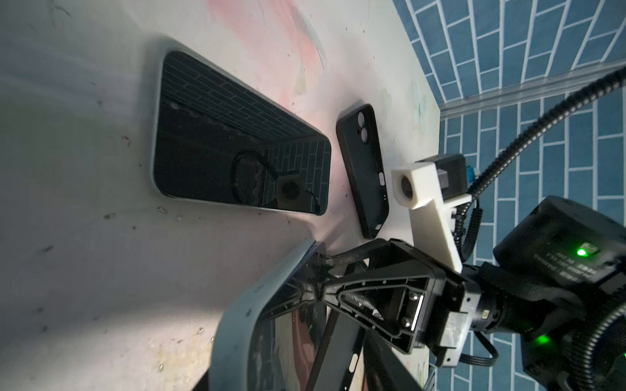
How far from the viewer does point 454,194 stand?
0.536 feet

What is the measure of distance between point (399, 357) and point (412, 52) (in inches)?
21.58

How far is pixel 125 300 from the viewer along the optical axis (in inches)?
4.10

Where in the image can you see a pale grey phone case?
(237,322)

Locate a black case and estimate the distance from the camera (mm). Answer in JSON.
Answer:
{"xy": [364, 169], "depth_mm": 276}

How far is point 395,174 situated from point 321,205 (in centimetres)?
7.0

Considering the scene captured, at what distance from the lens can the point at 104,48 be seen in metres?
0.097

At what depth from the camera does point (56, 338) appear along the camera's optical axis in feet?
0.288

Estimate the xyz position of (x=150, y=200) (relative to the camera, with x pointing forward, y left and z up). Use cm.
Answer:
(11.1, 7.8, 0.7)

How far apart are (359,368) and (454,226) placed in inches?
8.50

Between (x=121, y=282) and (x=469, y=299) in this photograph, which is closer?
(x=121, y=282)

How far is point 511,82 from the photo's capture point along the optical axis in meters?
0.561

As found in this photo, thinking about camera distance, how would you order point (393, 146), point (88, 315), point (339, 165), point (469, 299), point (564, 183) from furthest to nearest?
point (564, 183) > point (393, 146) > point (339, 165) > point (469, 299) > point (88, 315)

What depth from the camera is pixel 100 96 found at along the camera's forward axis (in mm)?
96

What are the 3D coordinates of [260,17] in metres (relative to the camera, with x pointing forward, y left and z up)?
(0.159, 0.032, 0.133)

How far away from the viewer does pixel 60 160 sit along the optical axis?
3.45 inches

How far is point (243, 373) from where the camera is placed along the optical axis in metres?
0.065

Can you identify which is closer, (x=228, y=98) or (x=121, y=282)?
(x=121, y=282)
